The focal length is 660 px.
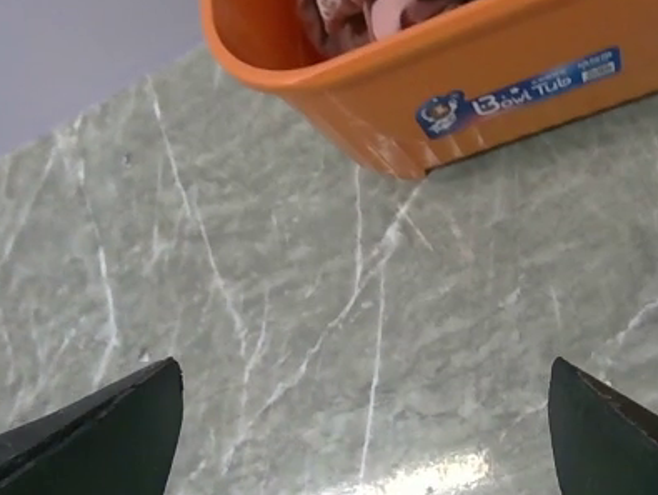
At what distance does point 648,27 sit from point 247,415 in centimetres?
36.4

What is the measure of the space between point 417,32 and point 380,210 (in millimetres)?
189

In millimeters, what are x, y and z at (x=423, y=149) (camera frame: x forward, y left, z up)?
(438, -64, 65)

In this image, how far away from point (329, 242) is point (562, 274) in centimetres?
17.8

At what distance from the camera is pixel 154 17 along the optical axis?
0.62 meters

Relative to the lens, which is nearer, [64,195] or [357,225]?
[357,225]

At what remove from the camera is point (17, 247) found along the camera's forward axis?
67.8cm

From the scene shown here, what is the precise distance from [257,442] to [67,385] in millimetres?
205

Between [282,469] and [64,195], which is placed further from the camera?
[64,195]

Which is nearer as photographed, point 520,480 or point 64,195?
point 520,480

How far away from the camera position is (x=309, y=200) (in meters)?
0.53

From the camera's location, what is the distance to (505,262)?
1.429ft

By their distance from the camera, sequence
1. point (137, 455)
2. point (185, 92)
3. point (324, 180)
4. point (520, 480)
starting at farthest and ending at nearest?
point (185, 92) → point (324, 180) → point (520, 480) → point (137, 455)

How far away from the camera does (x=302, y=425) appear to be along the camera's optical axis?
0.46 metres

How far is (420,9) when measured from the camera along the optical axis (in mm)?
382

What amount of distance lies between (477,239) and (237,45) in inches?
7.84

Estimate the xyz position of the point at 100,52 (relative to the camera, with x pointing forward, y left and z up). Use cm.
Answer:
(65.0, 21.3, 18.2)

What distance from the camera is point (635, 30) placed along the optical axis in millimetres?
347

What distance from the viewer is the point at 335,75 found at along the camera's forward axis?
0.34 meters

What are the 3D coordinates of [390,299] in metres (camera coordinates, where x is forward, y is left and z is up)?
(0.465, -0.044, -0.037)

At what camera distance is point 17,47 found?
63.1 centimetres

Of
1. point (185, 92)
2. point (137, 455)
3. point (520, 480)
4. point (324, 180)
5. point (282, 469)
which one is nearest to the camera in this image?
point (137, 455)

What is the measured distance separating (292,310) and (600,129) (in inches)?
10.07
